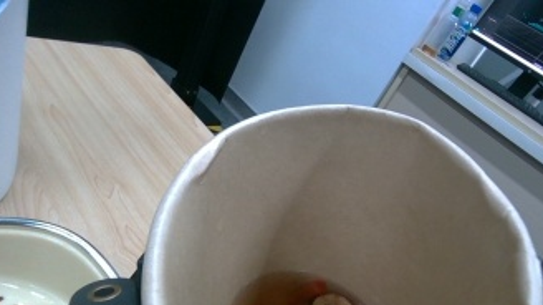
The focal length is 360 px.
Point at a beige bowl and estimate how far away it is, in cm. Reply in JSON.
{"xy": [333, 193], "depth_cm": 11.8}
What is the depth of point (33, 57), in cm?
46.4
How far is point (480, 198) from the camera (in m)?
0.083
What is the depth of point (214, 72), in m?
1.563
